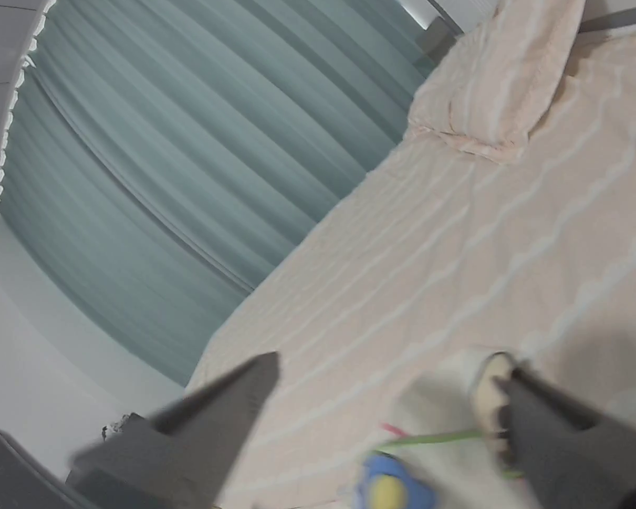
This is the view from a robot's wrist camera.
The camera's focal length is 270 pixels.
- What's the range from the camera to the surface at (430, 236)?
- Roughly 38.0 centimeters
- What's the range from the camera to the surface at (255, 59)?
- Roughly 112.8 centimeters
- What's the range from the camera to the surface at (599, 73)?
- Roughly 20.2 centimeters
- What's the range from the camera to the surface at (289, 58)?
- Roughly 111.4 centimeters
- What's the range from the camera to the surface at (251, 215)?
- Roughly 153.1 centimeters
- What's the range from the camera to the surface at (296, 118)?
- Roughly 125.1 centimeters
